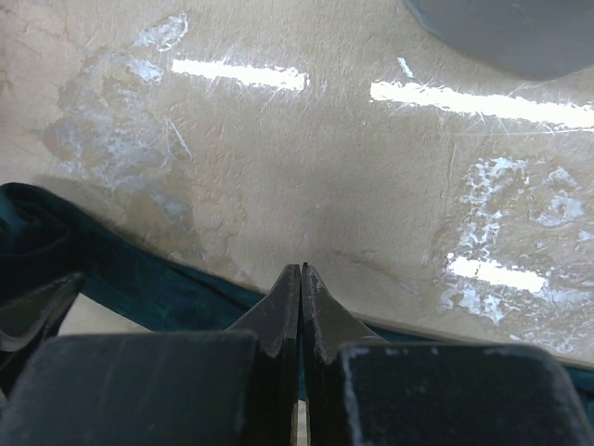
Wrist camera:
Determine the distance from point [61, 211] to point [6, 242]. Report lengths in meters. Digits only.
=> 0.035
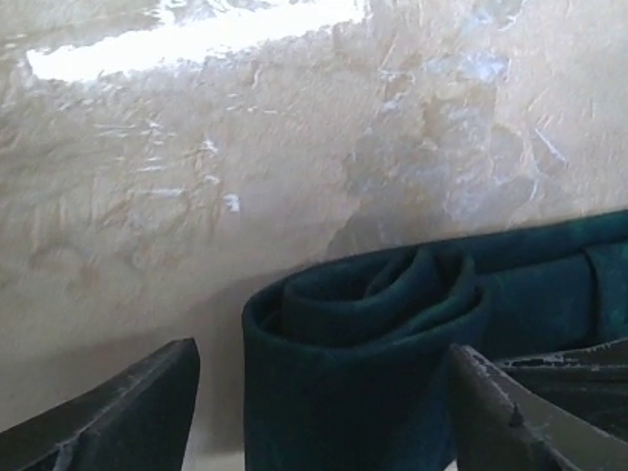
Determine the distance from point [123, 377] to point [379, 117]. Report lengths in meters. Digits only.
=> 0.105
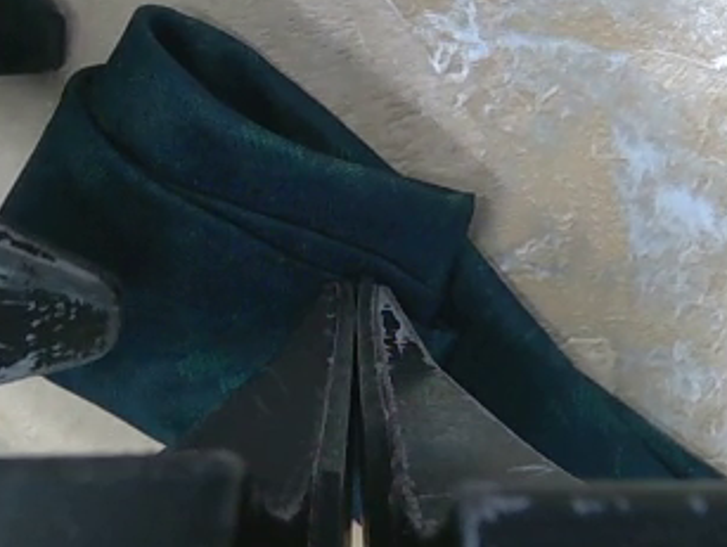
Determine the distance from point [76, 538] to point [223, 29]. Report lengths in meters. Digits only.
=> 0.135
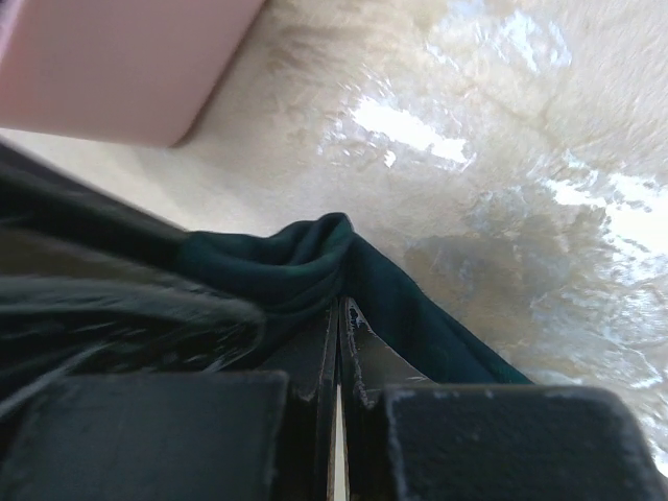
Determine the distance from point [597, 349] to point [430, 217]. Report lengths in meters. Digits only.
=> 0.067
